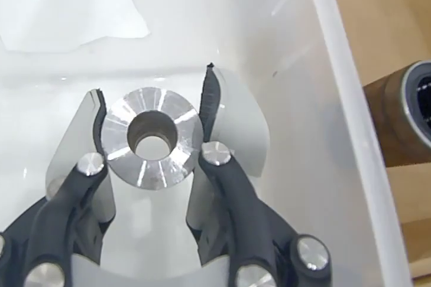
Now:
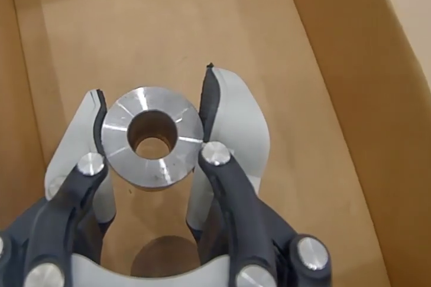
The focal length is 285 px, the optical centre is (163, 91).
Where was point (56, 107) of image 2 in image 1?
out of view
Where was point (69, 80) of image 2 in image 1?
out of view
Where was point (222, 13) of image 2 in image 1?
out of view
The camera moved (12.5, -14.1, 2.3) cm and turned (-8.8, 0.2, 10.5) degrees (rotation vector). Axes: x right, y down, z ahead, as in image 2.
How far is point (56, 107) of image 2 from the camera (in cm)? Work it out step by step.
In image 1: out of view, so can't triangulate
Depth ≈ 19.2 cm
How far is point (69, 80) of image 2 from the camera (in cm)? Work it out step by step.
In image 1: out of view, so can't triangulate
Depth ≈ 19.5 cm
